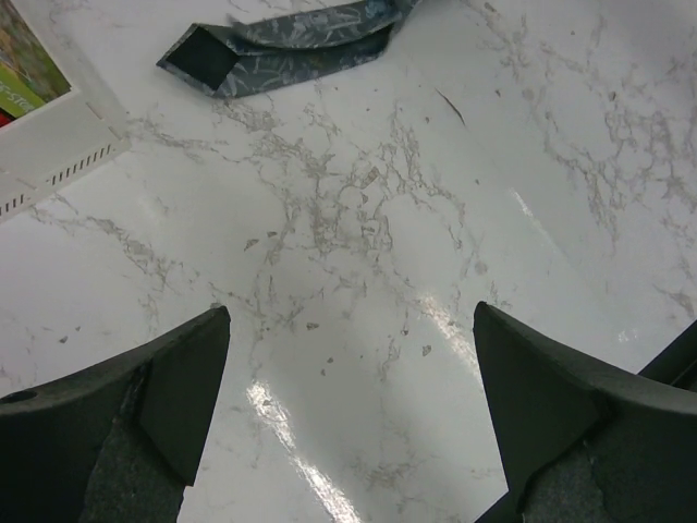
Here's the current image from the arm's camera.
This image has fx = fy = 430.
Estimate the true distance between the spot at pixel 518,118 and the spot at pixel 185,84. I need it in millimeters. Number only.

331

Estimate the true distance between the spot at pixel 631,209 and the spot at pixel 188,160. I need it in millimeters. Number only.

437

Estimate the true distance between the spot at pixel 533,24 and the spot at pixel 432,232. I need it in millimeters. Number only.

265

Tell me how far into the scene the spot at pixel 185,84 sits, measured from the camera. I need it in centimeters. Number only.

40.3

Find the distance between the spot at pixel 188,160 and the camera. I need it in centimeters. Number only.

39.0

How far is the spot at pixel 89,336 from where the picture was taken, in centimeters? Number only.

35.4

